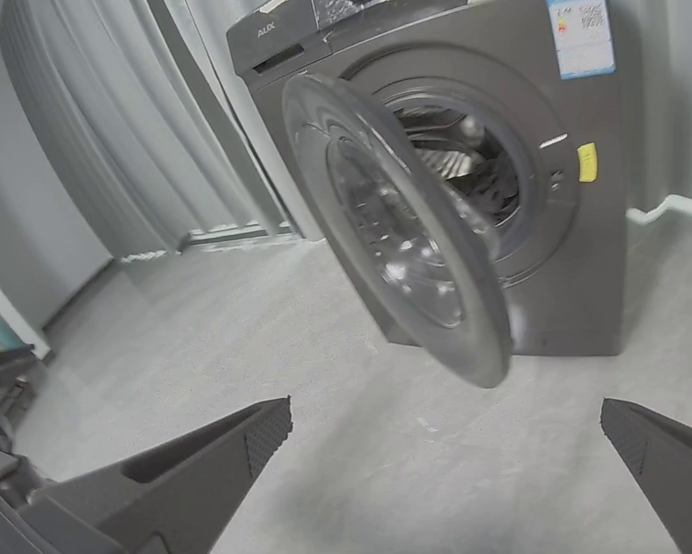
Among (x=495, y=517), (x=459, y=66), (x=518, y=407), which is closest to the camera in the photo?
(x=459, y=66)

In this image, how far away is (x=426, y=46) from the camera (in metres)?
0.37

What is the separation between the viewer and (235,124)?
1389 millimetres

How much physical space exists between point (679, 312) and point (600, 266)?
381 mm

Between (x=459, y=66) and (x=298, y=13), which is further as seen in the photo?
(x=298, y=13)

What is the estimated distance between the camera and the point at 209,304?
1.71 meters

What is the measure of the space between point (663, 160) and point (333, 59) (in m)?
0.99

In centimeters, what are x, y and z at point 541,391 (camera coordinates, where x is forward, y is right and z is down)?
(62.3, 40.1, 26.0)

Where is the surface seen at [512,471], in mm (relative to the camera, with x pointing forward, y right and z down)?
(540, 289, 380)

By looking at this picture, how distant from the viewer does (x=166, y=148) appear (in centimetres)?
186.6

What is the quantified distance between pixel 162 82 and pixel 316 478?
1.81 meters

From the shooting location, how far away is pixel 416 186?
0.23 m

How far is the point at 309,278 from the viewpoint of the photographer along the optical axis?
1.46 m

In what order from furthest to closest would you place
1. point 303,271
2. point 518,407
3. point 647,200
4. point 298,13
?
1. point 303,271
2. point 647,200
3. point 518,407
4. point 298,13

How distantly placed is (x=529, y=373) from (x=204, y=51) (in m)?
1.61

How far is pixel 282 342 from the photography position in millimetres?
1198

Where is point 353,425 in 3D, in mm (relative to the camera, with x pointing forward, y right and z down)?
(807, 7, 364)

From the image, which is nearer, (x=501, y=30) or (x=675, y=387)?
(x=501, y=30)

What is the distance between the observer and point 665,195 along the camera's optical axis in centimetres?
73.7

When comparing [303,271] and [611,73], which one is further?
[303,271]

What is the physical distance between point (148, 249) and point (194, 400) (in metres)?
2.10

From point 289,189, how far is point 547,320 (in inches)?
48.31

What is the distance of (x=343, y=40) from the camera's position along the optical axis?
41.3 cm
